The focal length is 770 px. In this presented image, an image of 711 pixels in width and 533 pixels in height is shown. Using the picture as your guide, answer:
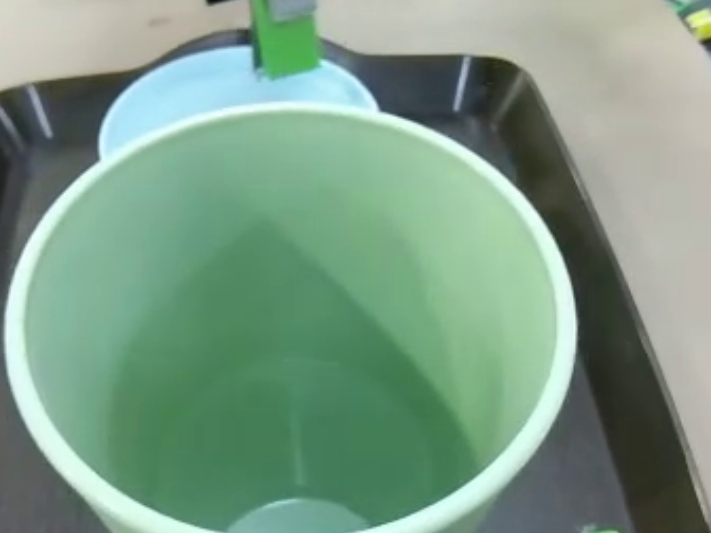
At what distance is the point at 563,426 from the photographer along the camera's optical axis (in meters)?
0.283

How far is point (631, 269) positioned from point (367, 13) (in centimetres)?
23.7

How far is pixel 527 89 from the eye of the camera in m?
0.377

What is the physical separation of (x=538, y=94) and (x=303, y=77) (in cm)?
12.3

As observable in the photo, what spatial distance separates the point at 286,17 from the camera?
26.7 centimetres

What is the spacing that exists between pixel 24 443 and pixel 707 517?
247 mm

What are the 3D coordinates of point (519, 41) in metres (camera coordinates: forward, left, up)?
(0.458, -0.103, 0.140)

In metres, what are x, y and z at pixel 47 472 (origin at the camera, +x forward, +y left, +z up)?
(0.258, 0.112, -0.075)

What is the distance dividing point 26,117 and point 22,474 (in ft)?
0.646

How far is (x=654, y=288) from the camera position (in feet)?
1.105

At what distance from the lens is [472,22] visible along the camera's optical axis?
1.540 ft

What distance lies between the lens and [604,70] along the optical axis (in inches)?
17.53

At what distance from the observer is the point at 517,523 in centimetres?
25.6

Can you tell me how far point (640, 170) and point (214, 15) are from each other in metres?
0.271

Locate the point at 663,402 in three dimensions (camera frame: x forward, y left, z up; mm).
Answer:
(261, -112, -48)

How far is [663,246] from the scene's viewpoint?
0.354 m

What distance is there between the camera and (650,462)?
25.8 centimetres
